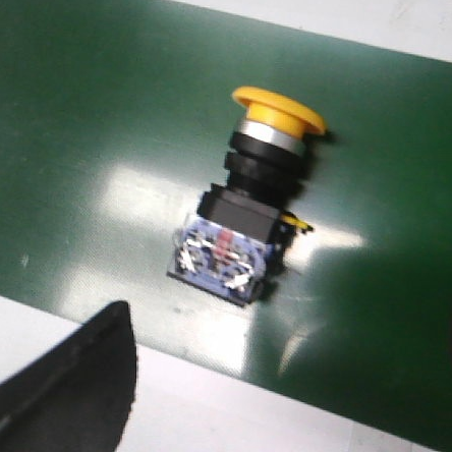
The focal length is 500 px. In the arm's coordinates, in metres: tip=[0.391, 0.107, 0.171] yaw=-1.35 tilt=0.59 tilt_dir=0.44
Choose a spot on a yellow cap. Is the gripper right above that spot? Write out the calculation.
Yellow cap: at (269, 108)
Going straight down, the gripper lands at: (326, 321)
Error right in the picture ≈ -0.014 m
Error up in the picture ≈ 0.075 m
Picture right, in the arm's axes = (cos(yaw), sin(yaw)) = (cos(-1.35), sin(-1.35)) = (0.219, -0.976)
Picture up, in the arm's axes = (-sin(yaw), cos(yaw)) = (0.976, 0.219)
Move = error right × picture right + error up × picture up = -0.014 × (0.219, -0.976) + 0.075 × (0.976, 0.219) = (0.070, 0.030) m
New position = tip + move = (0.391, 0.107) + (0.070, 0.030) = (0.461, 0.137) m
Distance to move = √(0.070² + 0.030²) = 0.076 m
Lined up (within 0.02 m)? 0.076 ≥ 0.02, so no
